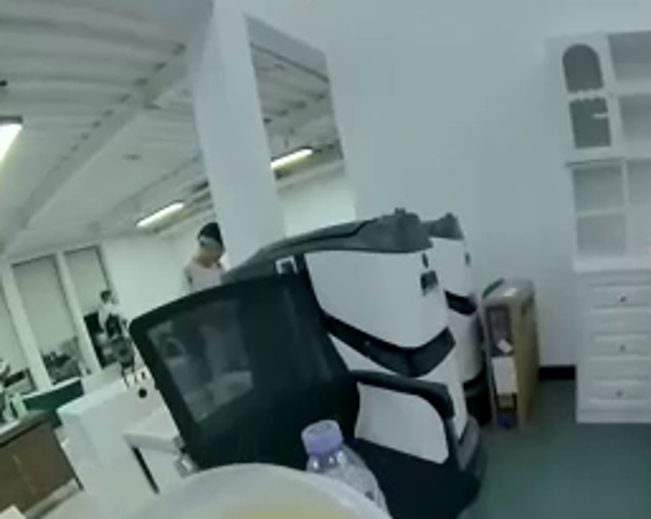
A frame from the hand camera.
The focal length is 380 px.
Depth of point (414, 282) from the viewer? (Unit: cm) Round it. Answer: 114 cm
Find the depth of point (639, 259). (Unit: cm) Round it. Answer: 141 cm
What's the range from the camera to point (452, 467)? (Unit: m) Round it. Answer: 0.76 m
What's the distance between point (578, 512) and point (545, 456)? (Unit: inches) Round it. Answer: 14 in
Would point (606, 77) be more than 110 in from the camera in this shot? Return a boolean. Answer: false
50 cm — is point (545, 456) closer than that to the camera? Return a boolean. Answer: false
